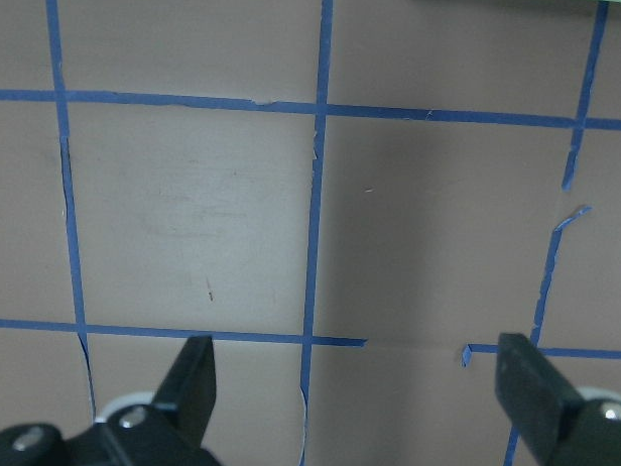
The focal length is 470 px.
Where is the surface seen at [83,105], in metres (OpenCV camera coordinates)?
(-0.208, -0.117, 0.435)

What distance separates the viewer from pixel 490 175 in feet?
1.456

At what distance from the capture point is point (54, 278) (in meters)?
0.485

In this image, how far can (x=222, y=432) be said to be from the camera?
1.754 ft

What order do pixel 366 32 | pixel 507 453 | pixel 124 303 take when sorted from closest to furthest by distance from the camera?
pixel 366 32 → pixel 124 303 → pixel 507 453

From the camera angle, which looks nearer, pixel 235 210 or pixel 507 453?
pixel 235 210

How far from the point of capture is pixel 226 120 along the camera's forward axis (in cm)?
43.5

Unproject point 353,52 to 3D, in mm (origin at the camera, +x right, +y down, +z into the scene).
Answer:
(38, -159, 416)

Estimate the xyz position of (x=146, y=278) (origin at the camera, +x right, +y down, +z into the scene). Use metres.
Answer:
(-0.166, 0.046, 0.482)

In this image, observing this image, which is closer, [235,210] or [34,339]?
[235,210]

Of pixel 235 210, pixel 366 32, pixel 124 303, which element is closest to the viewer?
pixel 366 32

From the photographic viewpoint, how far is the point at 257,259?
1.549 ft

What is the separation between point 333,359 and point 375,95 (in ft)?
0.898

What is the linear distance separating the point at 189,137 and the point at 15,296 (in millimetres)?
251

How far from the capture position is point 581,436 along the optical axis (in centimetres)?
8.9

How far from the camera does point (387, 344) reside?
498 millimetres

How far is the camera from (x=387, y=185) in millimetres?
449

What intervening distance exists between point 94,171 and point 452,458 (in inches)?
19.39

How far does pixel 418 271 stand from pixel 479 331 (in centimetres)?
9.4

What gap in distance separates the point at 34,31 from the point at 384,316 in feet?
1.380

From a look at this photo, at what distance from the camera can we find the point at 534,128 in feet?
1.412

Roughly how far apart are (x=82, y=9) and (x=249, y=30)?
0.146 m

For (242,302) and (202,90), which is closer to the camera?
(202,90)
